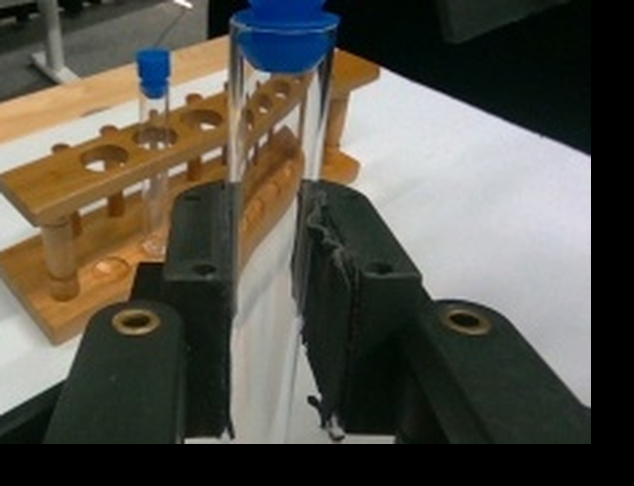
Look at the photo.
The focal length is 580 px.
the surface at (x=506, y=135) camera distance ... 20 inches.
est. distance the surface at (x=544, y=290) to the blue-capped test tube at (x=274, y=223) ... 13 inches.
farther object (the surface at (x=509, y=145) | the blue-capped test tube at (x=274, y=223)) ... The surface at (x=509, y=145).
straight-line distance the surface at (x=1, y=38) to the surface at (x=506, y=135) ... 80 inches.
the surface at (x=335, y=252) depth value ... 3 inches.
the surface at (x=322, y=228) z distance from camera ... 3 inches.
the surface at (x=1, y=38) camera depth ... 78 inches.
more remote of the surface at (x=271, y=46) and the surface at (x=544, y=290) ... The surface at (x=544, y=290).
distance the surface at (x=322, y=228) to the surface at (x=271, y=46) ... 1 inch.
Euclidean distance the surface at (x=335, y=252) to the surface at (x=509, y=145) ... 18 inches.
